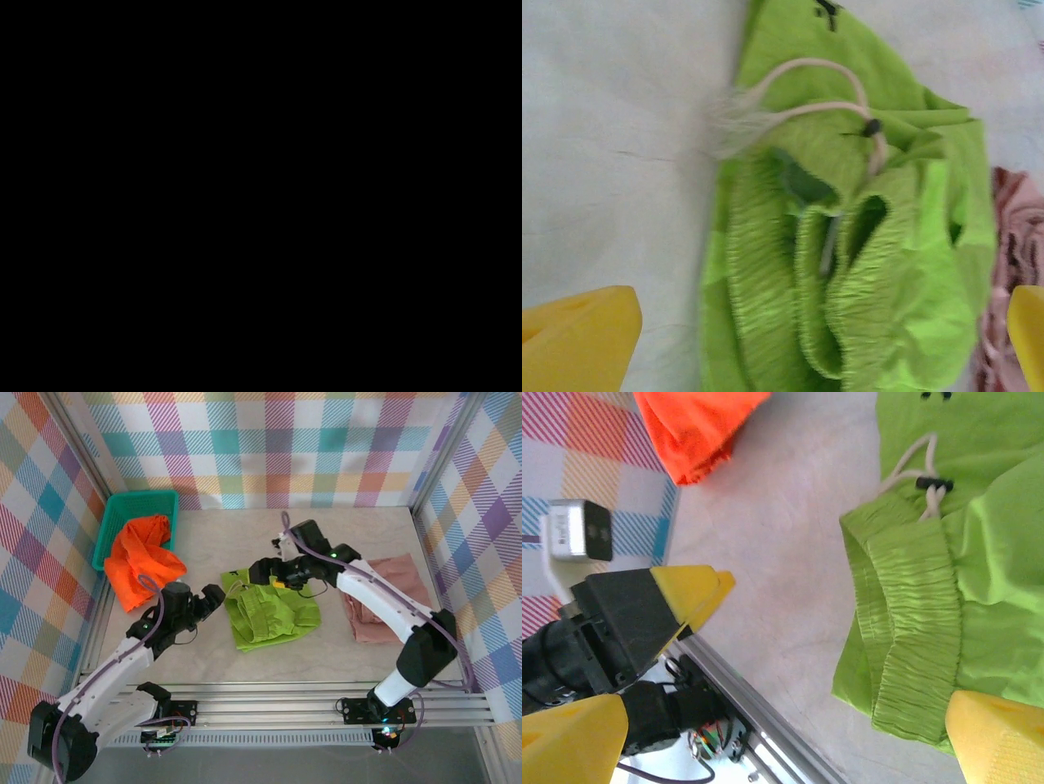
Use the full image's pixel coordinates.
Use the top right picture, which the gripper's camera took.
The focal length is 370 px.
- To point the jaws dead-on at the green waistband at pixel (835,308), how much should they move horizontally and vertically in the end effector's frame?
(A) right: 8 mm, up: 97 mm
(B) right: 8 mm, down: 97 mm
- (B)
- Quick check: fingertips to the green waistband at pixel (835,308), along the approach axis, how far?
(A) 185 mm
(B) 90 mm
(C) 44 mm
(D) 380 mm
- (B)
